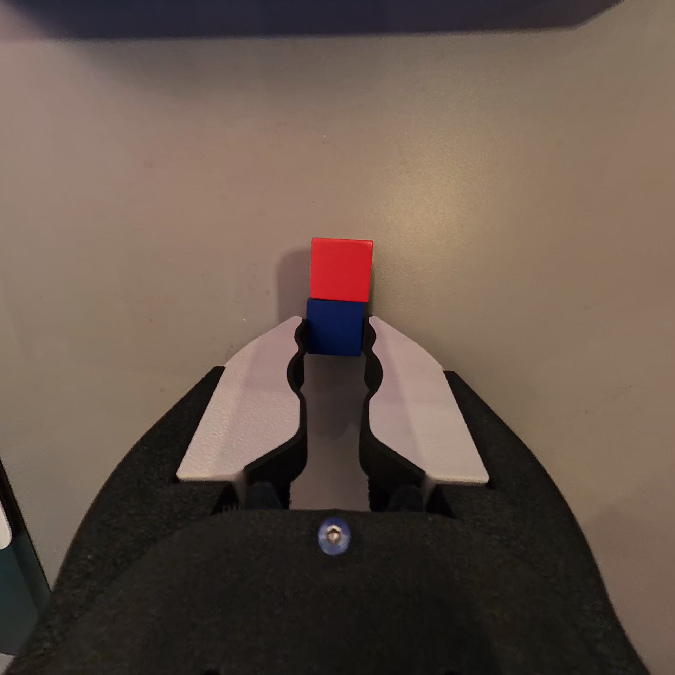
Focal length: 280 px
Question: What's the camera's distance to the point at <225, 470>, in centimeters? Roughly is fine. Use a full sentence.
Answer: In this image, the depth of the point at <225, 470> is roughly 6 cm.

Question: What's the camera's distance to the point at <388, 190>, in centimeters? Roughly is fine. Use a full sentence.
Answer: In this image, the depth of the point at <388, 190> is roughly 13 cm.

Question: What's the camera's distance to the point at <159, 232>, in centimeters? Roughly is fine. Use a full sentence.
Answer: In this image, the depth of the point at <159, 232> is roughly 15 cm.

